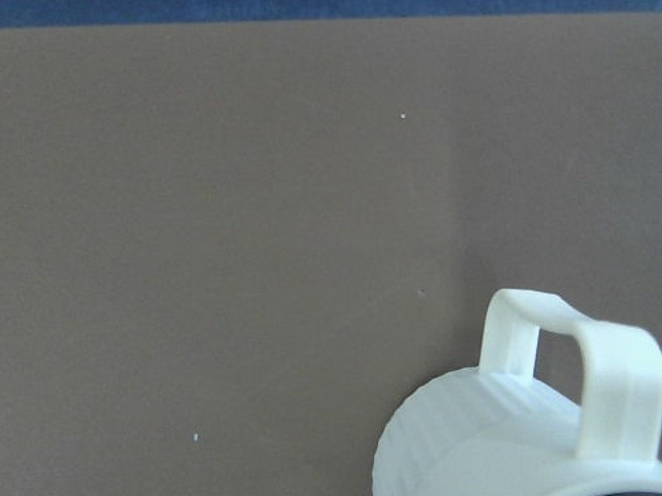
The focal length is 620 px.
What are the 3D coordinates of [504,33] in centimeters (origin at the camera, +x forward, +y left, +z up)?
(20.6, -5.8, 7.2)

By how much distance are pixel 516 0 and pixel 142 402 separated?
184 millimetres

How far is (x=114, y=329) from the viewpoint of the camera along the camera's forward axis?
20.6 centimetres

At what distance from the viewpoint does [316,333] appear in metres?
0.211

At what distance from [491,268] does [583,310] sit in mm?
37

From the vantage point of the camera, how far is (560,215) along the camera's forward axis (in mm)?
213

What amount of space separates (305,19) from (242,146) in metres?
0.046

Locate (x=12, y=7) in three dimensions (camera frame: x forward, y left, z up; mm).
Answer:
(195, 99, 75)

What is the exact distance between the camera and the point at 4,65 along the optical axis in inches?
7.74

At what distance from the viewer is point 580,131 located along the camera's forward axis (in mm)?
210

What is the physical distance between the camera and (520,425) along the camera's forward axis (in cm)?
17.2

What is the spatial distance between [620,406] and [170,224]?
14.3 centimetres

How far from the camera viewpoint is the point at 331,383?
0.697 ft

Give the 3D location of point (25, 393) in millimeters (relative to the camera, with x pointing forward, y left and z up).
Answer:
(206, 100, -48)

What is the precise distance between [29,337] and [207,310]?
2.27 inches

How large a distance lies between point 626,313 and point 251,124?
14.7cm

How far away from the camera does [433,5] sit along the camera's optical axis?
0.667 ft

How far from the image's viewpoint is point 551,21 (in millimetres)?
206
